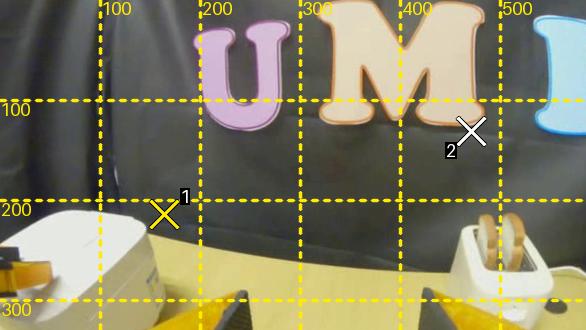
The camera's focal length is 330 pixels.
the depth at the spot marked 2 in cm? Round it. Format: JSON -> {"value_cm": 64}
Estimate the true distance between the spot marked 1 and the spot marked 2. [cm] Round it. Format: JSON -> {"value_cm": 85}
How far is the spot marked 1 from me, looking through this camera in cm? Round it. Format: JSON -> {"value_cm": 89}
